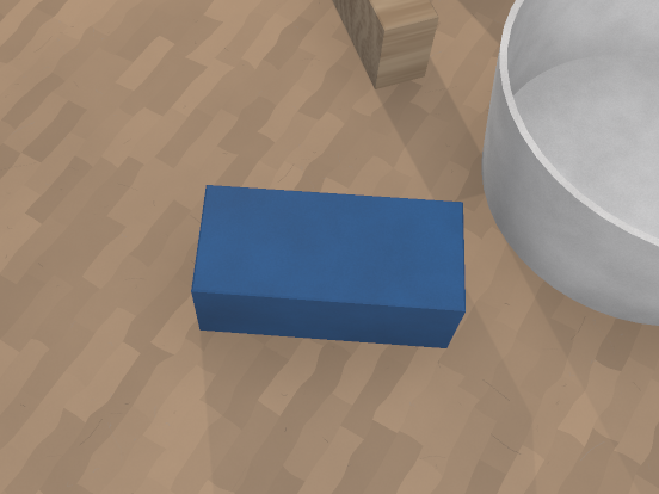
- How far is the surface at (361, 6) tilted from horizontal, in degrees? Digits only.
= 90
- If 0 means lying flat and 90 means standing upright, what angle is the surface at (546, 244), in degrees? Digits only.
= 82
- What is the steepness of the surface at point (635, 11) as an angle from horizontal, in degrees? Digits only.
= 83
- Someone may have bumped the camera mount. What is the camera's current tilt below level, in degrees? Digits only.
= 61
